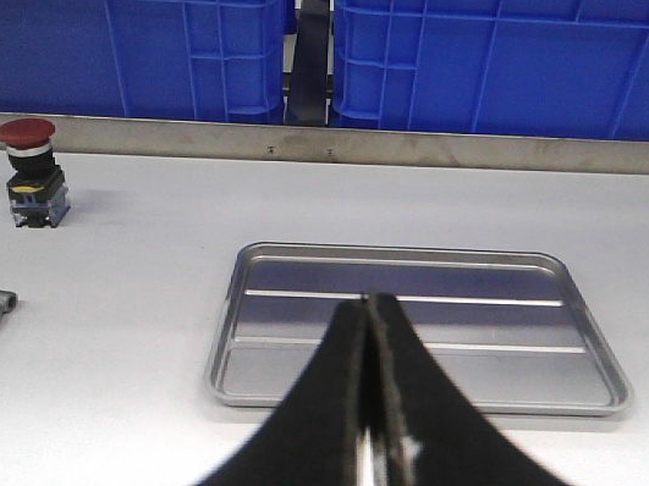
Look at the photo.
How far across, left or right, is the grey metal tray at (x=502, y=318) from the jaws?
A) 9.2 cm right
B) 9.2 cm left
A
remaining end effector advance to the grey metal tray?
A) 44.5 cm
B) 24.3 cm
B
